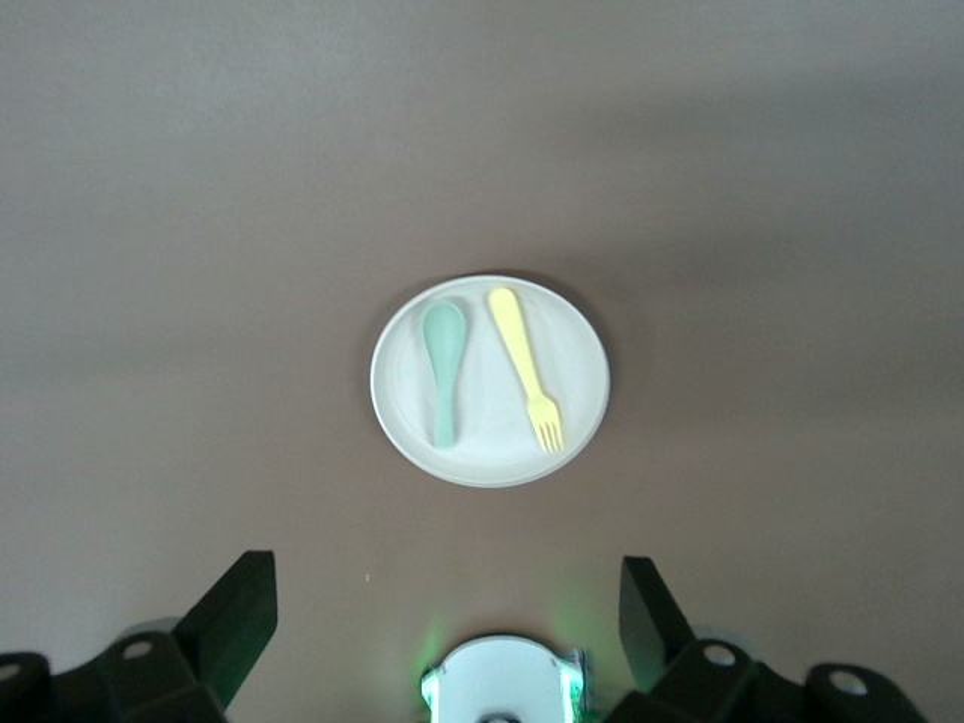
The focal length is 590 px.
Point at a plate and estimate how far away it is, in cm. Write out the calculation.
Location: (497, 452)
Opposite edges: (371, 381), (609, 381)
Span in the image = 609 - 371 = 238 px
Real span ≈ 20.3 cm
Depth = focal length · real span / span in the image = 590 · 20.3 / 238 = 50.3 cm
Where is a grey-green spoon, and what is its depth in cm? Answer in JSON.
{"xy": [443, 323], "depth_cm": 48.2}
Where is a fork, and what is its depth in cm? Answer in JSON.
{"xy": [544, 413], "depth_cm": 52.0}
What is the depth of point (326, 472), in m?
0.55
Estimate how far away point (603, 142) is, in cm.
42.9
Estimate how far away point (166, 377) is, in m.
0.51
